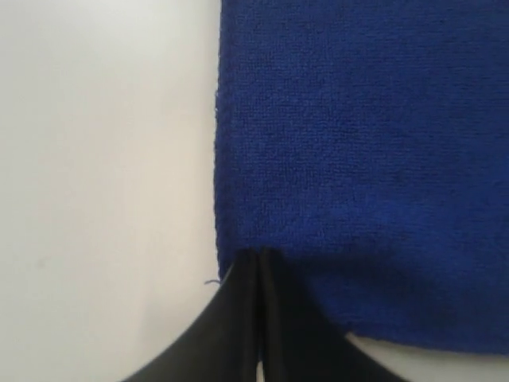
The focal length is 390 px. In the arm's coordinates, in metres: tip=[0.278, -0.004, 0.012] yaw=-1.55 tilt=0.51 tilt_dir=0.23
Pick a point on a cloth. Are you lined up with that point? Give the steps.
Cloth: at (358, 159)
Spot straight below the gripper: (260, 275)
Offset right in the picture ≈ 0.032 m
Offset up in the picture ≈ 0.036 m
Picture right, in the arm's axes = (cos(yaw), sin(yaw)) = (cos(-1.55), sin(-1.55)) = (0.021, -1.000)
Picture up, in the arm's axes = (-sin(yaw), cos(yaw)) = (1.000, 0.021)
Move = offset right * picture right + offset up * picture up = 0.032 * (0.021, -1.000) + 0.036 * (1.000, 0.021) = (0.037, -0.031) m
Target = tip + move = (0.278, -0.004) + (0.037, -0.031) = (0.315, -0.035) m
Distance to move = sqrt(0.037^2 + (-0.031)^2) = 0.048 m
Lined up (within 0.02 m)? 0.048 >= 0.02, so no
